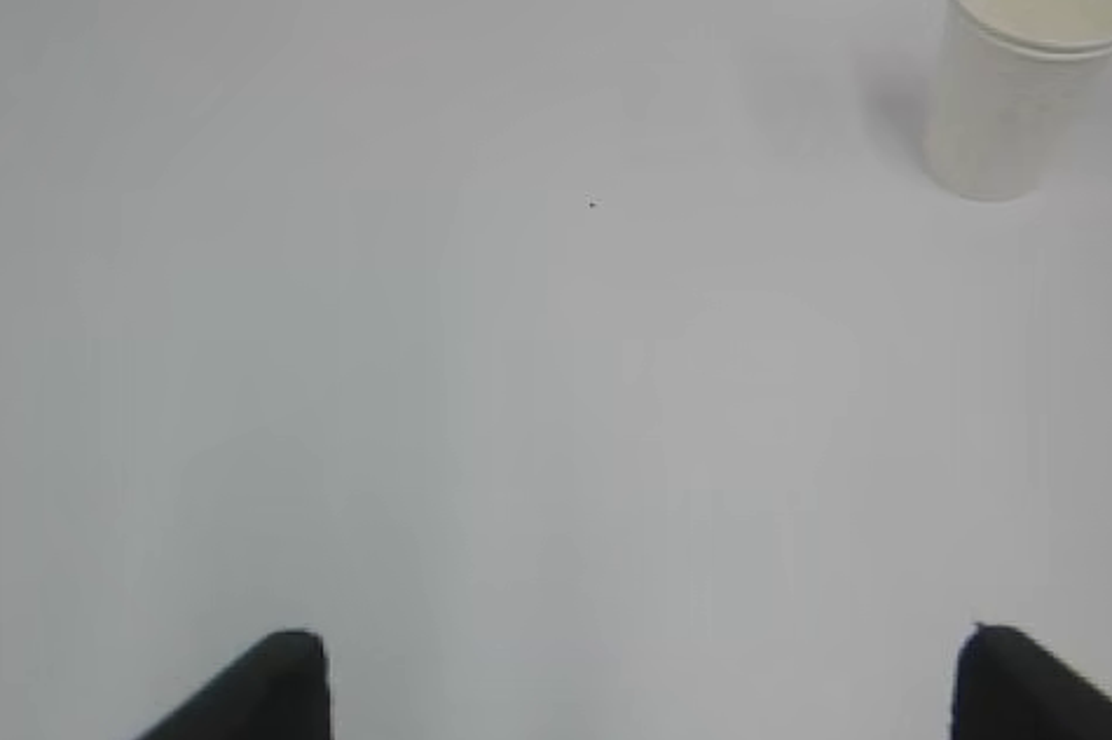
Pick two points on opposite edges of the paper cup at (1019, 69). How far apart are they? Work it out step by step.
True size ≈ 6.1 cm
Endpoints: (946, 25), (1076, 104)
Size in pixels = √((1076 - 946)² + (104 - 25)²) = 152 px
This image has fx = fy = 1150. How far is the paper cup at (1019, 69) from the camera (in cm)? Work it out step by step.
Distance = focal length × true size / size in pixels = 1150 × 6.1 / 152 = 46.2 cm
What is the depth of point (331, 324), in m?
0.453
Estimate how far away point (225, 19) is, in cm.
56.5
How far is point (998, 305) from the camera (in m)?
0.471
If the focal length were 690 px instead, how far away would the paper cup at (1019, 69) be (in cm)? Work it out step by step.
Distance = focal length × true size / size in pixels = 690 × 6.1 / 152 = 27.7 cm
